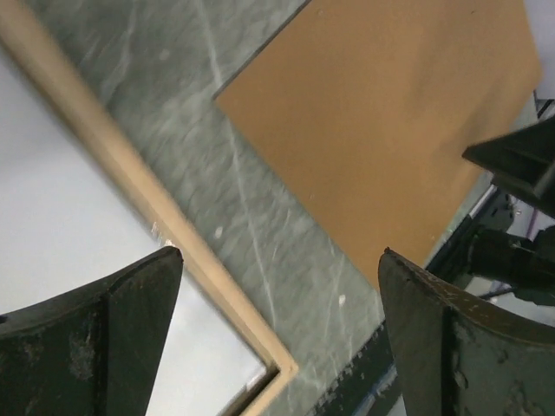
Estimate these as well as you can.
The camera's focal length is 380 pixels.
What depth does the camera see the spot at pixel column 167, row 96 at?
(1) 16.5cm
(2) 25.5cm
(2) 25.5cm
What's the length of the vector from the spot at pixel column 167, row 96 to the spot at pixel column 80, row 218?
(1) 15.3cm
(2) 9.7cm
(2) 9.7cm
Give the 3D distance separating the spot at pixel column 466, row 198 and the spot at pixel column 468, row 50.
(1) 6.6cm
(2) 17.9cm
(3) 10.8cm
(2) 17.9cm
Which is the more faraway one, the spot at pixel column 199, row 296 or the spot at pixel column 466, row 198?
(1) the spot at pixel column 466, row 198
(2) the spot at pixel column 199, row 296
(1) the spot at pixel column 466, row 198
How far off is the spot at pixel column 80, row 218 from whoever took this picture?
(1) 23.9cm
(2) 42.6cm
(1) 23.9cm
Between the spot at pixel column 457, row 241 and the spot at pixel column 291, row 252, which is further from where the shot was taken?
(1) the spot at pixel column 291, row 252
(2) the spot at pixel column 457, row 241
(2) the spot at pixel column 457, row 241
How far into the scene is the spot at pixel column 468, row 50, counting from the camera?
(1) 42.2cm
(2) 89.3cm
(1) 42.2cm
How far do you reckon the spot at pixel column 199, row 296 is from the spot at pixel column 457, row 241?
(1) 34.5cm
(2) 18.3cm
(1) 34.5cm
